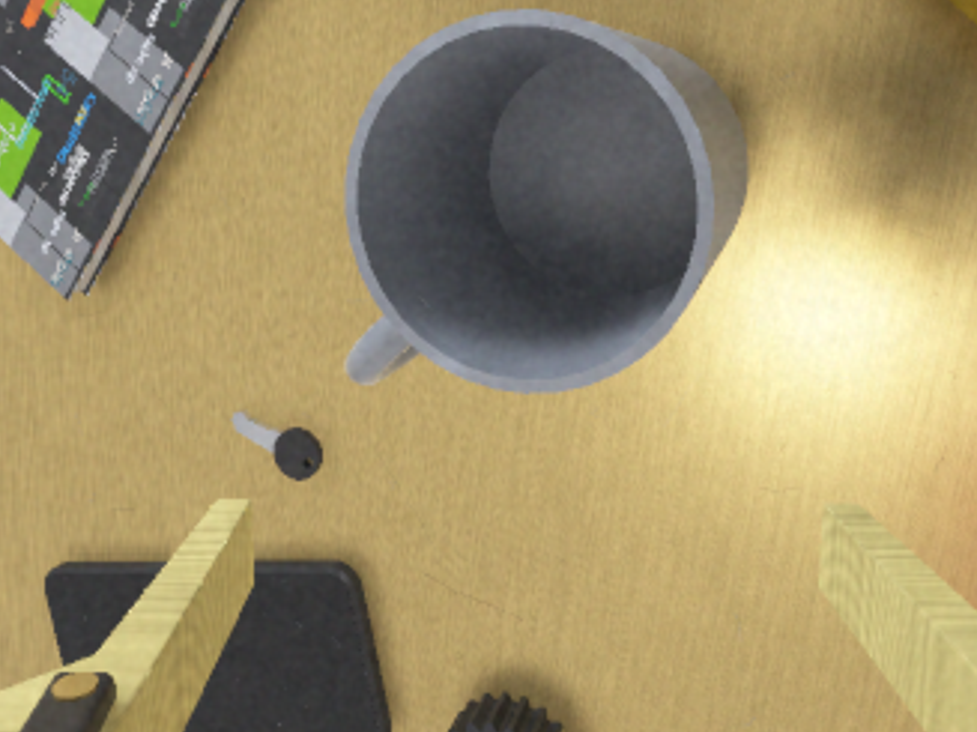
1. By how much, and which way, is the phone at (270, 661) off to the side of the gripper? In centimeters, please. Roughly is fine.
9 cm to the left.
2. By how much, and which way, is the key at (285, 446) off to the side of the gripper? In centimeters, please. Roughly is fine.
8 cm to the left.
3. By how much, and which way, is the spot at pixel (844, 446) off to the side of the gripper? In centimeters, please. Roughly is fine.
9 cm to the right.
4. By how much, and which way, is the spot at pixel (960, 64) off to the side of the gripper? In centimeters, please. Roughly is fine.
11 cm to the right.
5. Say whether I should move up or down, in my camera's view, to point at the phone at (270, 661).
Down.
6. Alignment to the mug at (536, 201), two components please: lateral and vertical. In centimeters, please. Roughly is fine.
1 cm to the right and 5 cm up.
